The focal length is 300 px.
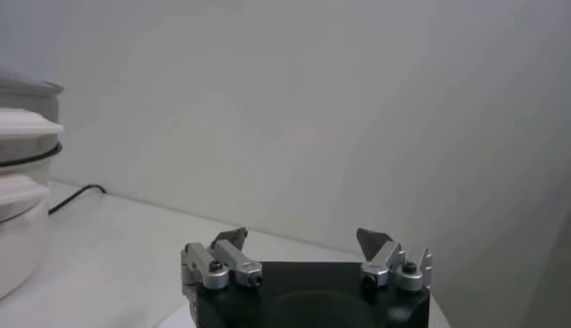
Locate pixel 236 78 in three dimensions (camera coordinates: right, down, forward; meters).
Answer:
(-0.100, -0.170, 0.566)

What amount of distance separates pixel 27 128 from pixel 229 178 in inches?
14.80

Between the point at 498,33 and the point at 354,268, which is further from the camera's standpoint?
the point at 498,33

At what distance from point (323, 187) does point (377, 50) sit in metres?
0.267

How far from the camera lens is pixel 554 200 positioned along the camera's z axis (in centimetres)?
51.4

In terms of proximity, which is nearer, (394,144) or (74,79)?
(394,144)

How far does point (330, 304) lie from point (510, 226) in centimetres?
55.7

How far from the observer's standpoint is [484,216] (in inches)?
21.16

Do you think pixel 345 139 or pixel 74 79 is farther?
pixel 74 79

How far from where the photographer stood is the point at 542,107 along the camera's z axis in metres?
0.494

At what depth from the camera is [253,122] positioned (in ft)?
1.878

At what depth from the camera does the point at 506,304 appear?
55.8 cm

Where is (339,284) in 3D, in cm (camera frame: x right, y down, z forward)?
(2.6, 6.0, 15.0)

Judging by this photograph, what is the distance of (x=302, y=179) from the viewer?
22.65 inches

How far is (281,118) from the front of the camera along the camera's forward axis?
1.848ft

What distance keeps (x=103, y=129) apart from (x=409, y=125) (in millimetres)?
615

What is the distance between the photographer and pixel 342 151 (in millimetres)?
556

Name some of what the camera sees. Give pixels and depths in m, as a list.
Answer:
- steamer (22, 134): 0.234 m
